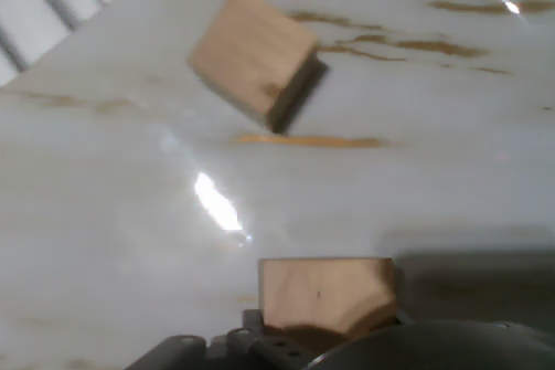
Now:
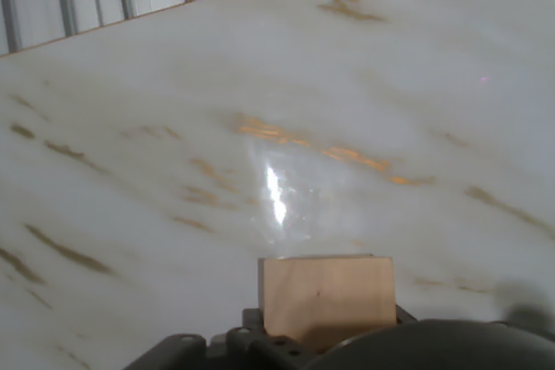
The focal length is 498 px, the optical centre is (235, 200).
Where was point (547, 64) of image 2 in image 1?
[90, 221]
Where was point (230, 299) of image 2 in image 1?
out of view
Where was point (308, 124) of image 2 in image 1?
out of view
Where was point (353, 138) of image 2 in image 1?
out of view
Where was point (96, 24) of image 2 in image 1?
out of view
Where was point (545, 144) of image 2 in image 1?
[111, 298]
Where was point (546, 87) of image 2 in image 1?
[96, 244]
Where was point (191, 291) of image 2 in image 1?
out of view
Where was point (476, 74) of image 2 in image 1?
[33, 253]
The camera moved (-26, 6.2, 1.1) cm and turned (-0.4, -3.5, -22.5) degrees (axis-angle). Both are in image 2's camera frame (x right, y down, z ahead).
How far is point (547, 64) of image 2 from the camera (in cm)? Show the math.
Match in image 1: (90, 221)
Lens distortion: small
With the camera's turn undone = (90, 221) rotated by (0.4, 3.5, 22.5) degrees = (125, 167)
Parallax in x = 125 - 547 = -422 px
Pixels from centre = 125 - 235 = -110 px
Depth = (focal length * move right - pixels from centre * move ahead) / parallax = (498 * (-26) - (-110) * 1.1) / (-422) = (-12948 - (-121)) / (-422) = -12827 / (-422) = 30.4 cm
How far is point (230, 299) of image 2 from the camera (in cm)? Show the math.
Match in image 1: out of view, so can't triangulate
Depth by eye: about 31.6 cm
